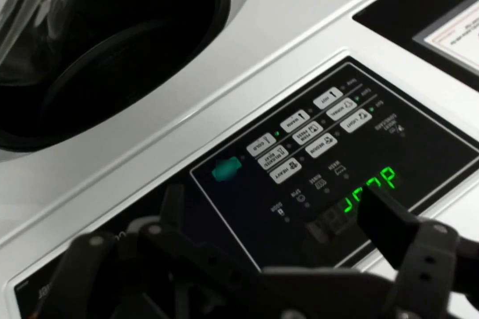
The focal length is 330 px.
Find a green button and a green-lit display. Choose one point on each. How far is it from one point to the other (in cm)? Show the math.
Green button: at (227, 169), depth ≈ 25.8 cm
Green-lit display: at (388, 178), depth ≈ 22.6 cm
Gap across the image ≈ 11.0 cm
Depth gap = 25.8 - 22.6 = 3.2 cm
Distance = √(gap across the image² + depth gap²) = √(11.0² + 3.2²) = 11.5 cm
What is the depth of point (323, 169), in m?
0.239
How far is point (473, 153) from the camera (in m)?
0.220
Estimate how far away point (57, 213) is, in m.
0.281
